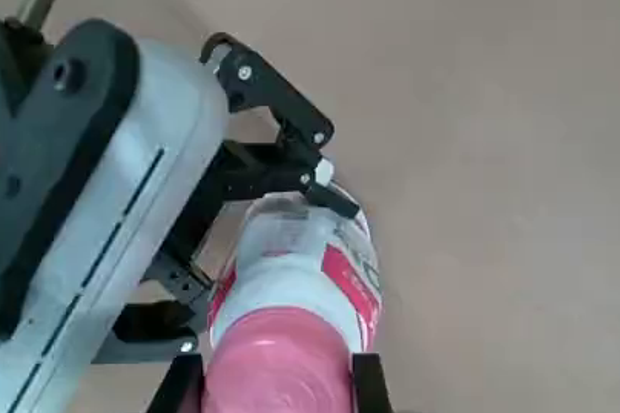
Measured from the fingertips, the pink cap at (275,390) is 0.012 m away.
